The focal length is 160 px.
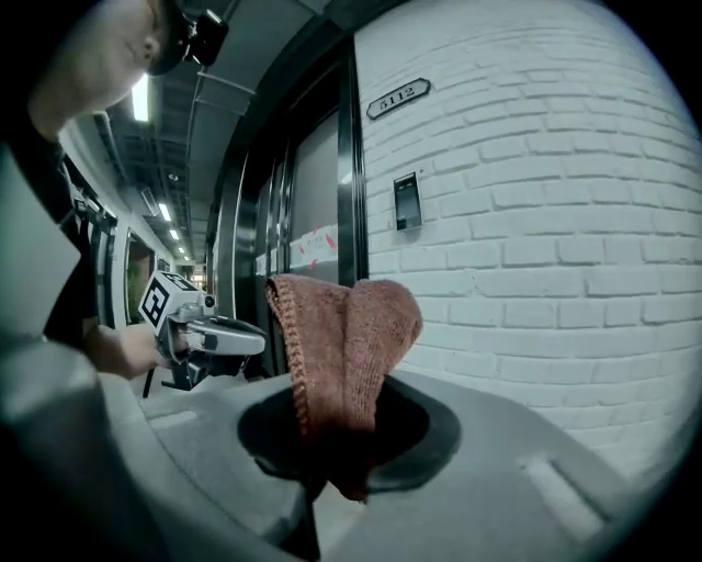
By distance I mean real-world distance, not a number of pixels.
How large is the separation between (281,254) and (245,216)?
1.409 m

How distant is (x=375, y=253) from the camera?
507 mm

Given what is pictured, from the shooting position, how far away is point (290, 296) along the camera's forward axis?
7.2 centimetres

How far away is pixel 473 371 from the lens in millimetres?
314

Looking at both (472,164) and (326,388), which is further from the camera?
(472,164)

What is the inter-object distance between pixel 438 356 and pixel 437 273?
21.0 centimetres

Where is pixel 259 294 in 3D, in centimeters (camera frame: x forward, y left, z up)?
(193.9, 116.5, -18.3)

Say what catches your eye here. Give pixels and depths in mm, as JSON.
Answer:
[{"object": "folded reddish-brown cloth", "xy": [346, 341], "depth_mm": 76}]

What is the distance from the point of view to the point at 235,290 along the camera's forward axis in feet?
6.530

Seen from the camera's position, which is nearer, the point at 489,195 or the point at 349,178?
the point at 489,195

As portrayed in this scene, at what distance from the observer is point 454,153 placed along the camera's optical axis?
0.331m

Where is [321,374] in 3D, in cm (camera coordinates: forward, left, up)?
(6.4, 1.2, -4.0)

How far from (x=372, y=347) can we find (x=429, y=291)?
377 mm

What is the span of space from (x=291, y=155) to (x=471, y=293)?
5.796ft

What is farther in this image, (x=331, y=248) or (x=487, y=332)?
(x=331, y=248)

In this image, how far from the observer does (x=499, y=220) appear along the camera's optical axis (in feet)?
0.924

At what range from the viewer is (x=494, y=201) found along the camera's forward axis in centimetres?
28.5

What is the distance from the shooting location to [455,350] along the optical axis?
0.347 m
